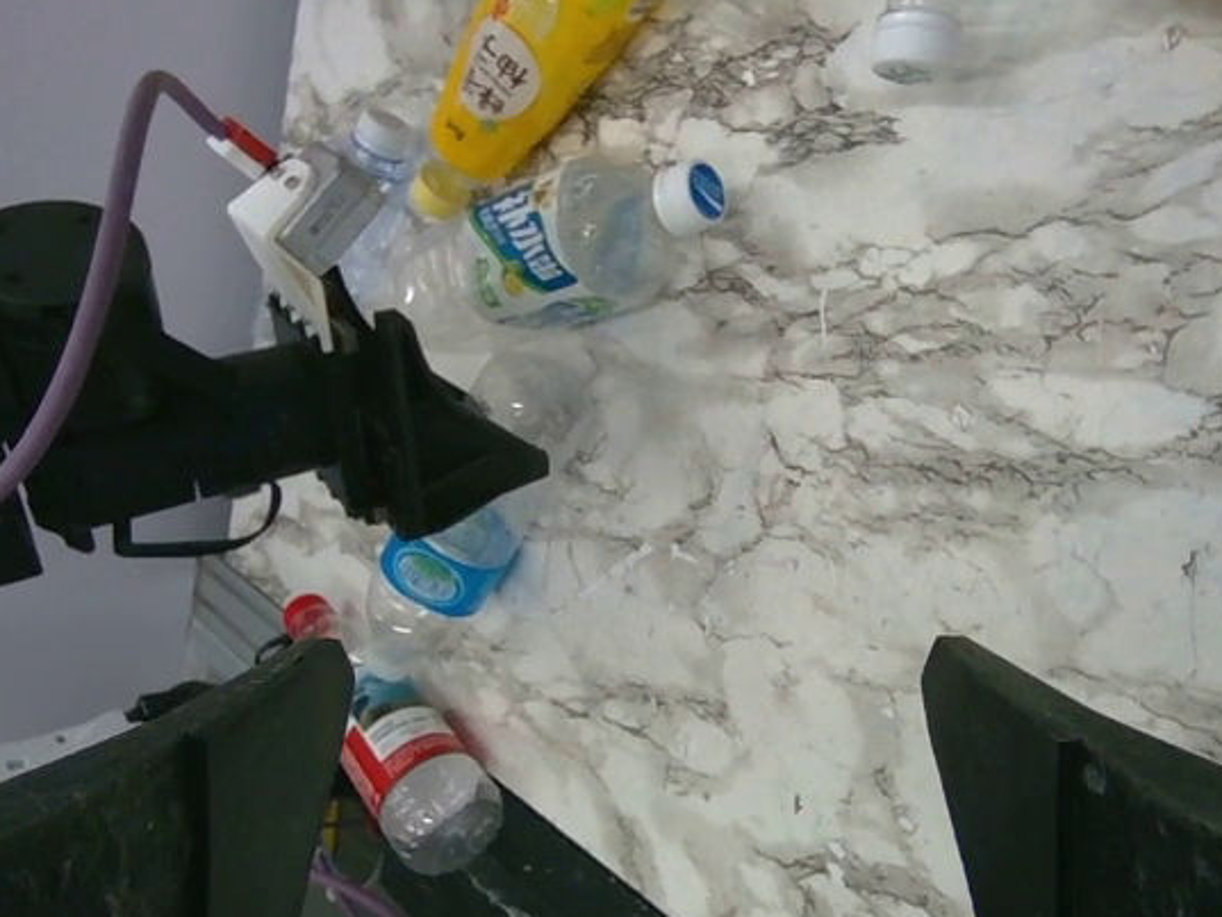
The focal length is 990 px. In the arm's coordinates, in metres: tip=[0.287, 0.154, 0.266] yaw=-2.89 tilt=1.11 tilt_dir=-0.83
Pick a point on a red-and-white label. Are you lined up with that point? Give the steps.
Red-and-white label: at (410, 738)
Spot straight below the gripper: (1160, 596)
Gap right in the image ≈ -0.383 m
Gap up in the image ≈ -0.084 m
Image right, in the arm's axes = (cos(yaw), sin(yaw)) = (cos(-2.89), sin(-2.89)) = (-0.969, -0.249)
Image up, in the arm's axes = (-sin(yaw), cos(yaw)) = (0.249, -0.969)
Move = gap right · image right + gap up · image up = -0.383 · (-0.969, -0.249) + (-0.084) · (0.249, -0.969) = (0.350, 0.177) m
Target = tip + move = (0.287, 0.154) + (0.350, 0.177) = (0.637, 0.331) m
Length of the move = √(0.350² + 0.177²) = 0.392 m
Lined up (within 0.02 m)? 0.392 ≥ 0.02, so no
